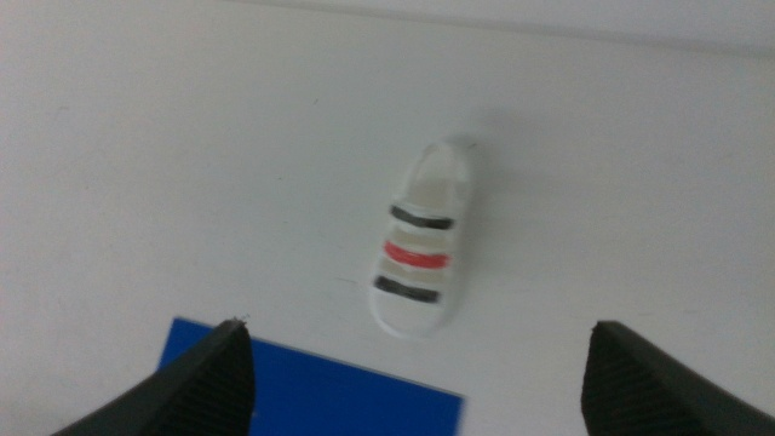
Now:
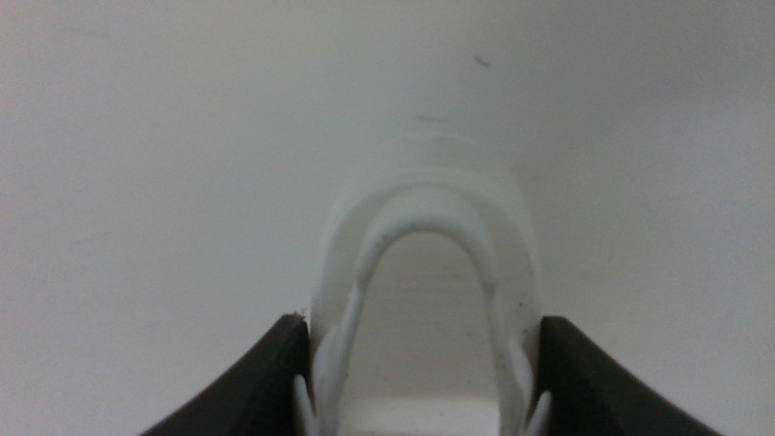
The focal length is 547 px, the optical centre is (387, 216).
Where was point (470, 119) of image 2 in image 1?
[469, 159]
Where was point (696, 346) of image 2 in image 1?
[561, 296]
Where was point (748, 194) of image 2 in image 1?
[603, 222]
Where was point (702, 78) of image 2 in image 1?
[587, 160]
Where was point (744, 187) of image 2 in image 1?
[601, 218]
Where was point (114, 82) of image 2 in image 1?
[312, 110]
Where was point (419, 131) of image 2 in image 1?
[442, 158]
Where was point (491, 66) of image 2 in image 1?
[484, 136]
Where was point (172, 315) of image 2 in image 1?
[304, 219]
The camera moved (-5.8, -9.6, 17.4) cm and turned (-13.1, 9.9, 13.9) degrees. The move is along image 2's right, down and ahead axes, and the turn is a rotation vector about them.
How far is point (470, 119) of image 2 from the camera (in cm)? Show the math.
Same point in image 1: (469, 159)
Lens distortion: small
Without the rotation = (469, 159) rotated by (13.1, -9.9, -13.9) degrees = (344, 22)
Parallax in x = 344 - 470 = -126 px
Pixels from centre = 344 - 387 = -43 px
Depth = (focal length * move right - pixels from centre * move ahead) / parallax = (547 * (-5.8) - (-43) * 17.4) / (-126) = (-3172.6 - (-748.2)) / (-126) = -2424.4 / (-126) = 19.2 cm
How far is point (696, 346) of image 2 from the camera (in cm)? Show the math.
Same point in image 1: (561, 296)
Lens distortion: small
Without the rotation = (561, 296) rotated by (13.1, -9.9, -13.9) degrees = (461, 139)
Parallax in x = 461 - 696 = -235 px
Pixels from centre = 461 - 387 = 74 px
Depth = (focal length * move right - pixels from centre * move ahead) / parallax = (547 * (-5.8) - 74 * 17.4) / (-235) = (-3172.6 - 1287.6) / (-235) = -4460.2 / (-235) = 19.0 cm
